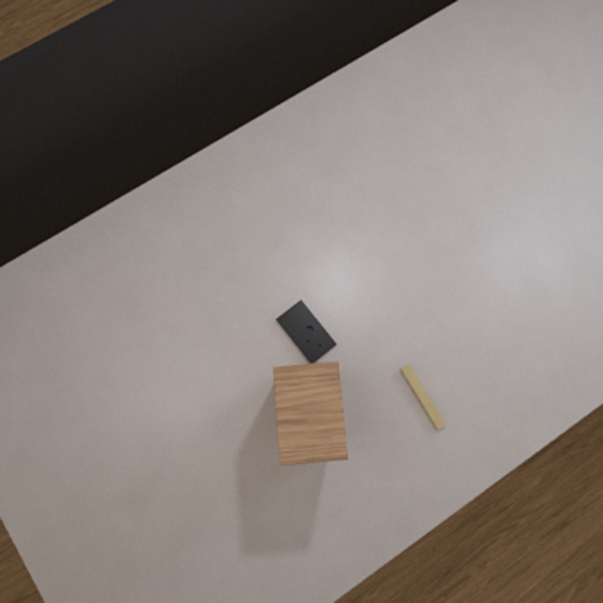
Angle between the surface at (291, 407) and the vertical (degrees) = 90
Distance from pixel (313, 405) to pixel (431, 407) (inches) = 12.8
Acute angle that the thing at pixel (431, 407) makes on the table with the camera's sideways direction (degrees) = 60
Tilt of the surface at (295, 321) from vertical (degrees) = 90
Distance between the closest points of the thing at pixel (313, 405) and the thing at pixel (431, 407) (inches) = 5.2
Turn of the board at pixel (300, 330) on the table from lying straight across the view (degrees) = 52
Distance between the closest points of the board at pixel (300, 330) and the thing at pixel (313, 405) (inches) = 0.5
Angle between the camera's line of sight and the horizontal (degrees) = 79
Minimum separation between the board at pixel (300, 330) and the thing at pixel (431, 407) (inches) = 4.7
